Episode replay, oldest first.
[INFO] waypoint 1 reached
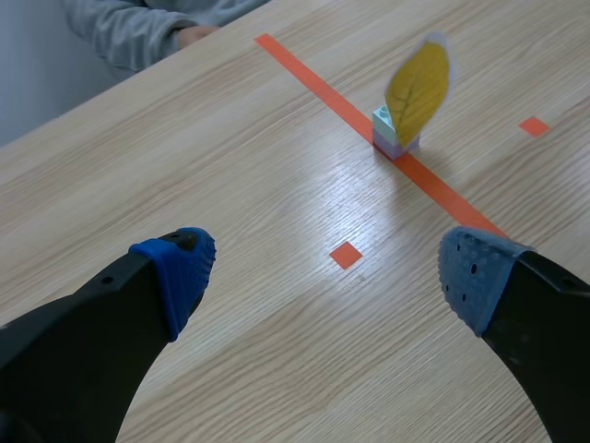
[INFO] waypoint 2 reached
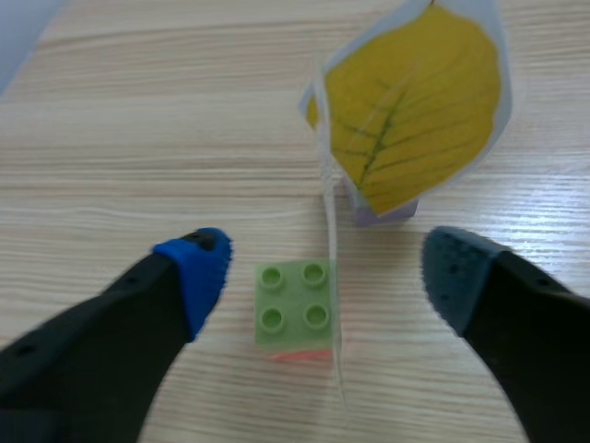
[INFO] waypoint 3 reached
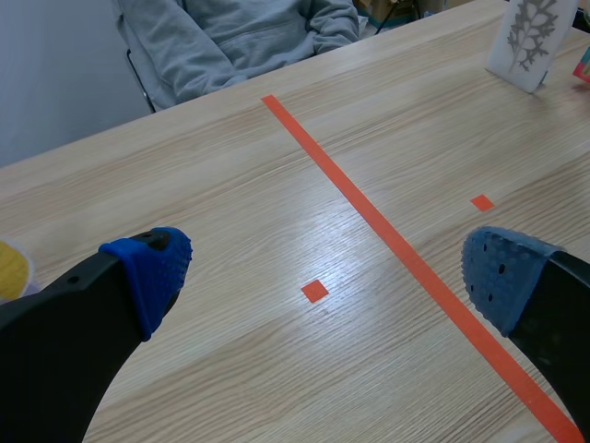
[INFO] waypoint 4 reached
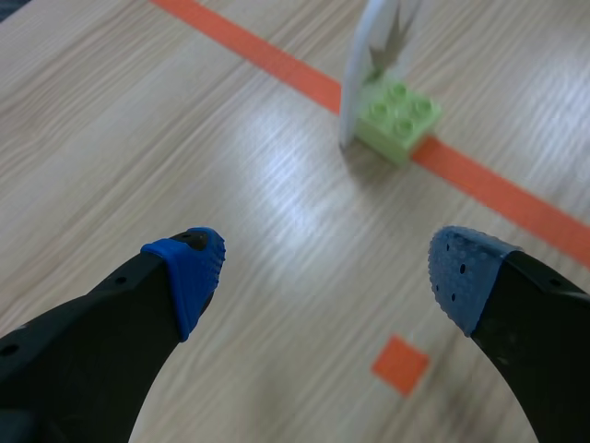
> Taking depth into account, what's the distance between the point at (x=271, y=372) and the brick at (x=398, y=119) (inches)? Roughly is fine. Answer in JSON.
{"value_in": 5}
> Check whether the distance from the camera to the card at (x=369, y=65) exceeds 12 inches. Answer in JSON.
{"value": false}
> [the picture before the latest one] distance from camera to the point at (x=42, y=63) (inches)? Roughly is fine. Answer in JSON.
{"value_in": 33}
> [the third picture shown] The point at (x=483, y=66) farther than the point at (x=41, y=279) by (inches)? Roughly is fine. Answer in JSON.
{"value_in": 7}
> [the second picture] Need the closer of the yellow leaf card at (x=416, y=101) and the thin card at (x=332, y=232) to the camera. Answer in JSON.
{"value": "yellow leaf card"}
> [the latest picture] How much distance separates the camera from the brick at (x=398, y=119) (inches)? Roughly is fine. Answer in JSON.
{"value_in": 7}
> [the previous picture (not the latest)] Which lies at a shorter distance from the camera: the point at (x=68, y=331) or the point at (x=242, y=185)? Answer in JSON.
{"value": "point at (x=68, y=331)"}
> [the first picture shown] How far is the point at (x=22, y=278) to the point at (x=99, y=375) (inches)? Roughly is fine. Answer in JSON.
{"value_in": 14}
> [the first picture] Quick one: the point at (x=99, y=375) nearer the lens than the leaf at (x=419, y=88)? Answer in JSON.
{"value": true}
